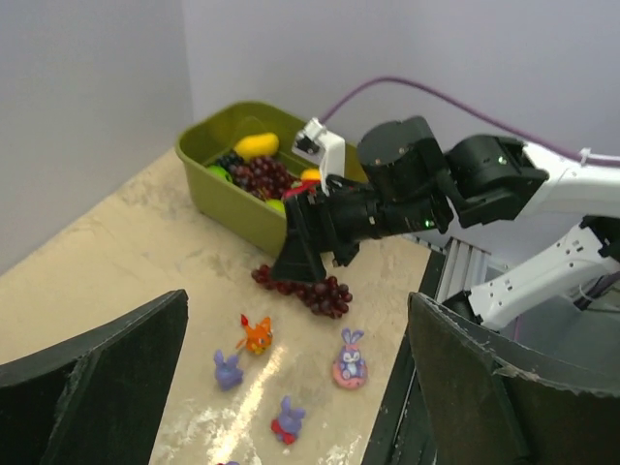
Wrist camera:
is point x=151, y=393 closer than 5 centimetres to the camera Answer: no
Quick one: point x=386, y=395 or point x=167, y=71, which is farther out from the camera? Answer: point x=167, y=71
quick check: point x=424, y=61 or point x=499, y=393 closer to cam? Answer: point x=499, y=393
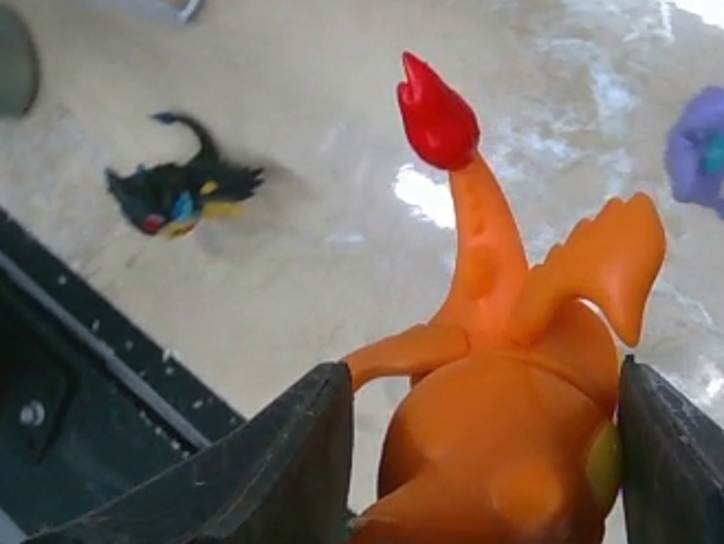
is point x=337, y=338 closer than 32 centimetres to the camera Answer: no
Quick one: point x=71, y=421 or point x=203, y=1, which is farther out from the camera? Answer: point x=71, y=421
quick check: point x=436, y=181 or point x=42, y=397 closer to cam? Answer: point x=436, y=181
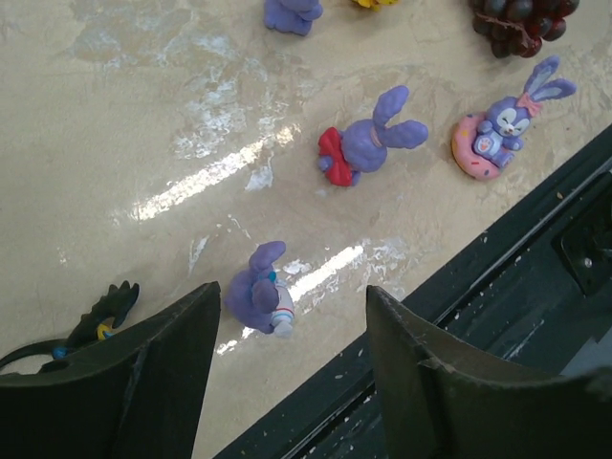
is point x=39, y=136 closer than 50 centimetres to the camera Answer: yes
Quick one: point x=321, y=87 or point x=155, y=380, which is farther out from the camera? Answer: point x=321, y=87
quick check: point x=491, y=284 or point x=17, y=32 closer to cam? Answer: point x=17, y=32
